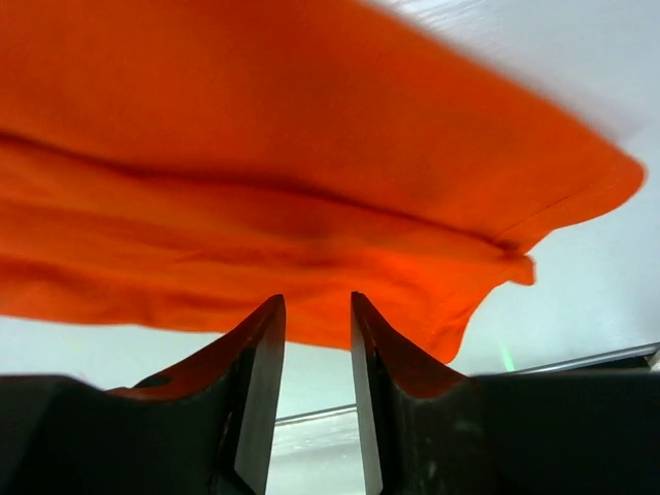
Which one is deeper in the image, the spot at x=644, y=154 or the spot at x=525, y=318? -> spot at x=525, y=318
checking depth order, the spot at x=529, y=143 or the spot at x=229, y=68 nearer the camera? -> spot at x=229, y=68
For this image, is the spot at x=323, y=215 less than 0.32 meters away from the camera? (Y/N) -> Y
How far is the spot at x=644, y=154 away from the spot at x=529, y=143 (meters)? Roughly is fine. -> 0.06
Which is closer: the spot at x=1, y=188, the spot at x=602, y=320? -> spot at x=1, y=188
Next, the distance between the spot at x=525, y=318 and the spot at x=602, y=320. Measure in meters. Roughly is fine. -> 0.06
